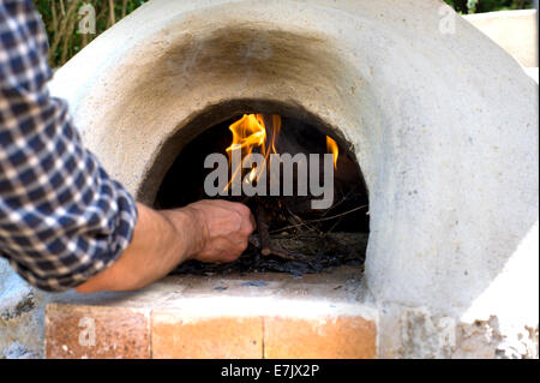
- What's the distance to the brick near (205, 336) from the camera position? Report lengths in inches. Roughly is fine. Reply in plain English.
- Seen from the camera, the brick near (205, 336) lies at a depth of 67 inches.
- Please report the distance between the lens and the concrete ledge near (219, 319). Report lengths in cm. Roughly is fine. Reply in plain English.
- From the lens, the concrete ledge near (219, 319) is about 169 centimetres away.
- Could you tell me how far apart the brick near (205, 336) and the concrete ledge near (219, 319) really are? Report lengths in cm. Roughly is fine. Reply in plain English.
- Going straight from the brick near (205, 336) to the concrete ledge near (219, 319) covers 4 centimetres.
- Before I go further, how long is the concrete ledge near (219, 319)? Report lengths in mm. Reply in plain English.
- At full length, the concrete ledge near (219, 319) measures close to 638 millimetres.
